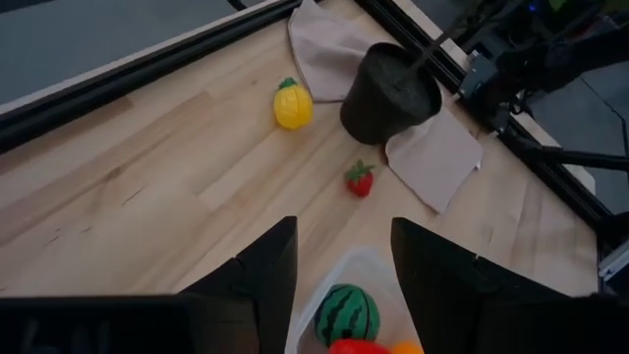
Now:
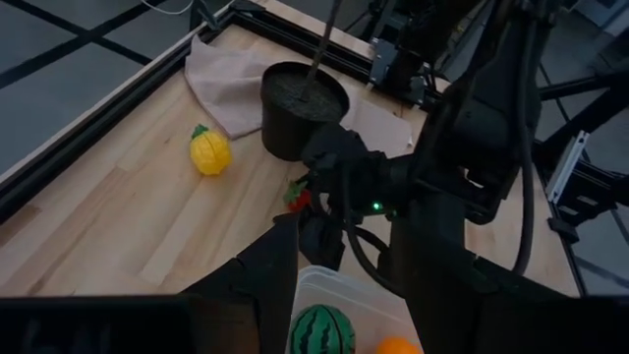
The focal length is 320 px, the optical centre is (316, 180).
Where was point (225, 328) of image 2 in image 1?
on the gripper
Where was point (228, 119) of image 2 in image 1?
[315, 82]
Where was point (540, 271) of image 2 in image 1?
hidden
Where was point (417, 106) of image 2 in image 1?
[496, 133]
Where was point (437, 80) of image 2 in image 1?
[524, 115]
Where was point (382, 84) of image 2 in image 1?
[470, 98]
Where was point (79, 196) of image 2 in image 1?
[167, 105]
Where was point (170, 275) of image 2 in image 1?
[224, 206]
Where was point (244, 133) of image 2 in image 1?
[325, 100]
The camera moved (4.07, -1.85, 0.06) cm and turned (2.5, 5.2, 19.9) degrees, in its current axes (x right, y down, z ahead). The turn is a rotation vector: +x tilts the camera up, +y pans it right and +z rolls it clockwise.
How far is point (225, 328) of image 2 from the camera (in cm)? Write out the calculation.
Match in image 1: it moves with the camera, so can't triangulate
Depth by eye ≈ 4.5 cm
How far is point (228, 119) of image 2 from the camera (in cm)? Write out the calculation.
Match in image 1: (315, 82)
Lens distortion: small
Without the rotation = (315, 82) rotated by (-2.5, -5.2, -19.9) degrees = (256, 107)
Disparity in x = 256 − 228 = 28 px
Pixels from centre = 256 − 316 = -60 px
Depth = (focal length × move right − pixels from centre × move ahead) / disparity = (320 × 4.07 − (-60) × 0.06) / 28 = (1302.4 − (-3.6)) / 28 = 1306 / 28 = 46.6 cm
